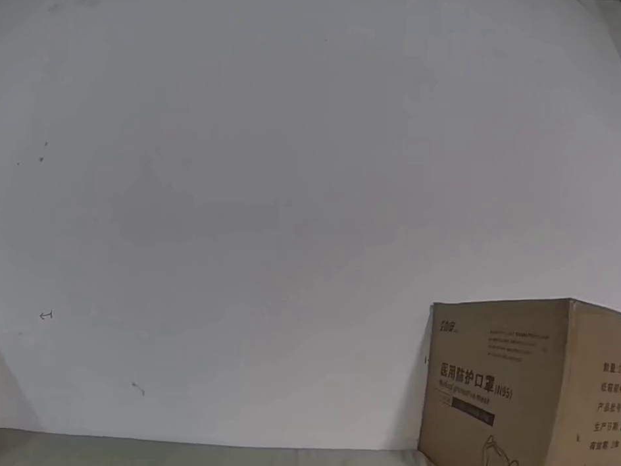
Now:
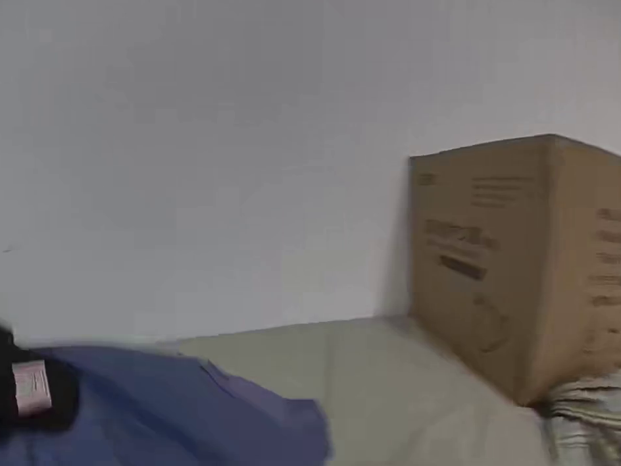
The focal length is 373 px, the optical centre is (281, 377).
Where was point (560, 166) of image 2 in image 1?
[576, 327]
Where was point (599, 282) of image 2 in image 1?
[600, 429]
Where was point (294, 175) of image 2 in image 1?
[328, 309]
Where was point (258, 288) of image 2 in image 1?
[279, 411]
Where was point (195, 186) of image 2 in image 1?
[236, 304]
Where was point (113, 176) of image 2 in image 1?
[162, 277]
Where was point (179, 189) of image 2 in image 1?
[222, 304]
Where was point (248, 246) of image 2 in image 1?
[276, 370]
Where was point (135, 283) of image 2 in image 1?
[162, 384]
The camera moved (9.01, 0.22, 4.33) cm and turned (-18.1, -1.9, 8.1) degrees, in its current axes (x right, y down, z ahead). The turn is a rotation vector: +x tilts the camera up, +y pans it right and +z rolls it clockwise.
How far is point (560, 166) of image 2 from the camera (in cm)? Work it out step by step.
Same point in image 1: (576, 327)
Lens distortion: too large to triangulate
Depth by eye: about 42.9 cm
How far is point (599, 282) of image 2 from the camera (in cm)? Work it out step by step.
Same point in image 1: (600, 429)
Lens distortion: too large to triangulate
Depth by eye: about 51.6 cm
